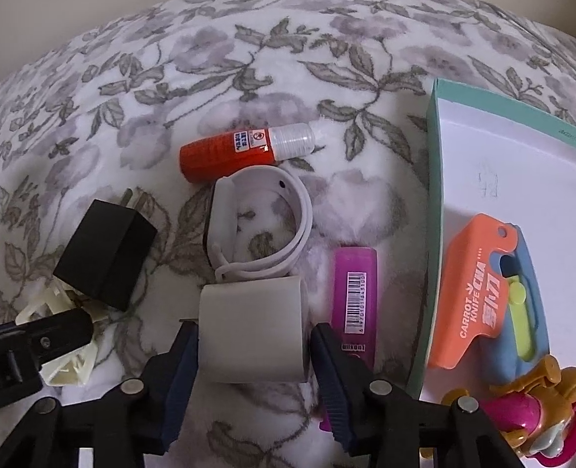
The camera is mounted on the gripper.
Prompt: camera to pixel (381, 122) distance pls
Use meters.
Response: ~0.174 m

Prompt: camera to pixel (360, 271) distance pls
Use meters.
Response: ~0.128 m

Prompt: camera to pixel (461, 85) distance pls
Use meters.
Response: ~0.142 m

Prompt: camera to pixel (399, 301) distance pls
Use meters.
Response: ~0.131 m

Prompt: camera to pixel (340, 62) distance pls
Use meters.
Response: ~0.203 m

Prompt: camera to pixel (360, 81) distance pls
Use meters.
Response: ~0.192 m

